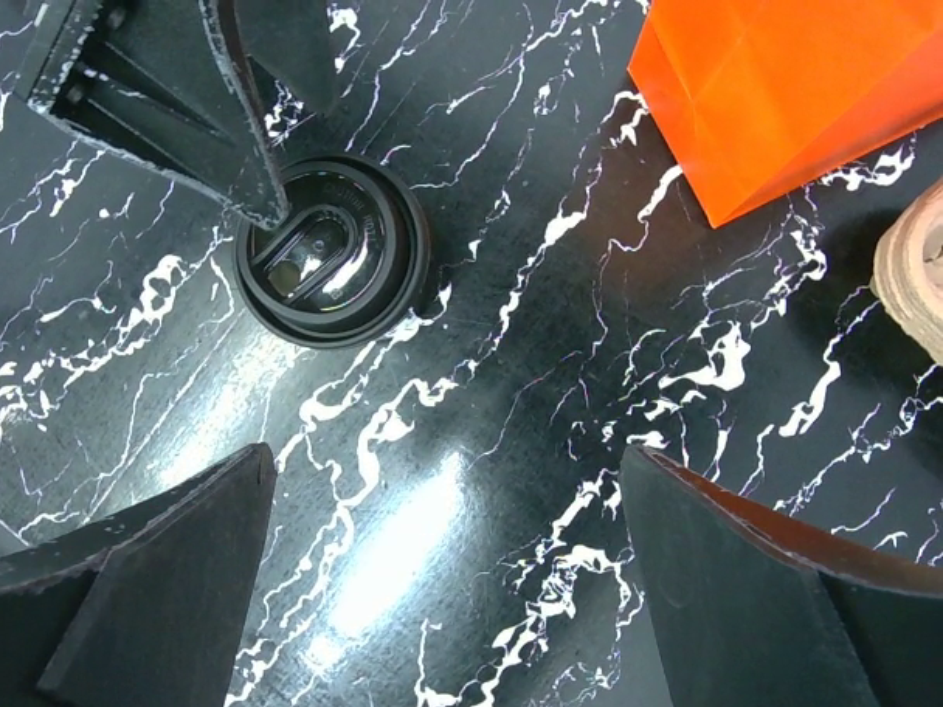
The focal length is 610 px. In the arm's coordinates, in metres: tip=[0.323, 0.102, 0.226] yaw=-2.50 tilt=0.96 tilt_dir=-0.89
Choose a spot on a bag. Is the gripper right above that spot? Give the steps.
Bag: at (765, 92)
Where the gripper would land: (472, 443)
Error right in the picture ~ 0.129 m
Error up in the picture ~ 0.149 m
Picture right, in the arm's axes = (cos(yaw), sin(yaw)) = (cos(-2.50), sin(-2.50)) = (-0.801, -0.598)
Picture up, in the arm's axes = (-sin(yaw), cos(yaw)) = (0.598, -0.801)
Move = error right * picture right + error up * picture up = 0.129 * (-0.801, -0.598) + 0.149 * (0.598, -0.801) = (-0.014, -0.196) m
New position = tip + move = (0.323, 0.102) + (-0.014, -0.196) = (0.309, -0.094) m
Distance to move = sqrt((-0.014)**2 + (-0.196)**2) = 0.196 m
Lined up (within 0.02 m)? 0.196 >= 0.02, so no
